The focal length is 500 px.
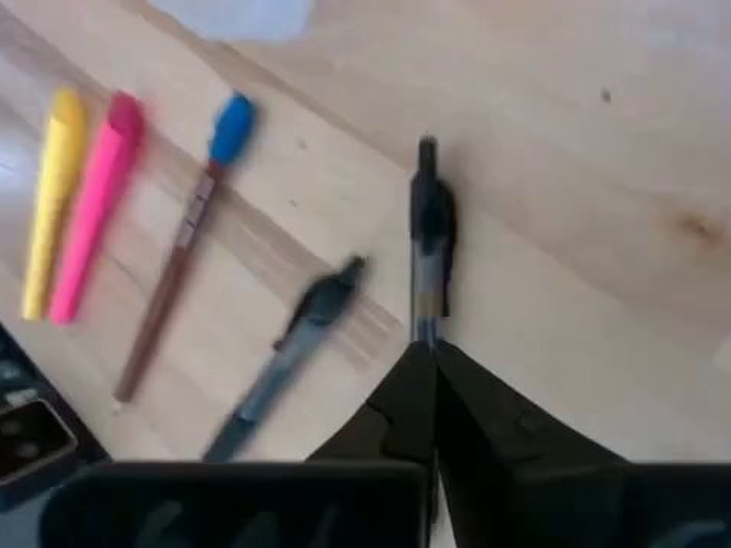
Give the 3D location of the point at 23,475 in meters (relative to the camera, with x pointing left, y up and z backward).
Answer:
(0.170, -0.100, -0.248)

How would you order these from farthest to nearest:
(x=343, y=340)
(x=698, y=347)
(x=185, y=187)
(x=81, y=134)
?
1. (x=81, y=134)
2. (x=185, y=187)
3. (x=343, y=340)
4. (x=698, y=347)

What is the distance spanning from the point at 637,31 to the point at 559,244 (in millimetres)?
55

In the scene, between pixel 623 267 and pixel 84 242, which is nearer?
pixel 623 267

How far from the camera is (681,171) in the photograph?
11.6 centimetres

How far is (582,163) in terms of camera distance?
0.127m

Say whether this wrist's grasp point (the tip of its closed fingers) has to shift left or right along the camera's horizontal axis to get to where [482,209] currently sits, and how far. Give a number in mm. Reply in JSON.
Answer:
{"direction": "right", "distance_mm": 20}

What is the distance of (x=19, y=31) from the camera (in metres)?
0.260

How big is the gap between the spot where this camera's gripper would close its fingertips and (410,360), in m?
0.017

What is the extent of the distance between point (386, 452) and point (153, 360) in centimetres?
21.4

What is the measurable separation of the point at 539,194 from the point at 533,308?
32 millimetres

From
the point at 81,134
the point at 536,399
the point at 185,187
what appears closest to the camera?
the point at 536,399

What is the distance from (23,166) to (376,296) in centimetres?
23.5

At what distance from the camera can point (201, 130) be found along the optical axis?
20.0cm

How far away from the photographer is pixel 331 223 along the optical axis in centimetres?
17.4

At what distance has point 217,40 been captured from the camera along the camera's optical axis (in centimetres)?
18.8

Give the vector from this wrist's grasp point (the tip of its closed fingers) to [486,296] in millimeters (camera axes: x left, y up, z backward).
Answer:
(-23, 12, -39)

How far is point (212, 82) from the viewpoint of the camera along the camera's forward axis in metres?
0.193

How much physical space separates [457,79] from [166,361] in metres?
0.183

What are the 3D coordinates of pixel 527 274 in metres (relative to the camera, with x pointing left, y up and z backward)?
(-0.047, 0.000, -0.140)

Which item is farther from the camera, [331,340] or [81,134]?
[81,134]

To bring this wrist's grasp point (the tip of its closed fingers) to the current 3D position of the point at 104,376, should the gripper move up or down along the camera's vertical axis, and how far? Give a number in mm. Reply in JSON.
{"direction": "down", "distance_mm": 37}

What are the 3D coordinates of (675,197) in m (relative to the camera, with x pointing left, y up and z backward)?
(-0.076, 0.019, -0.118)

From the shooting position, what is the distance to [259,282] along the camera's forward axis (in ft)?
0.646

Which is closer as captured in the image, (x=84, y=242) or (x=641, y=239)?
(x=641, y=239)

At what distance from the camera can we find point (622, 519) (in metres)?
0.036

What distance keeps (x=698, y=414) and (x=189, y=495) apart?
0.434 ft
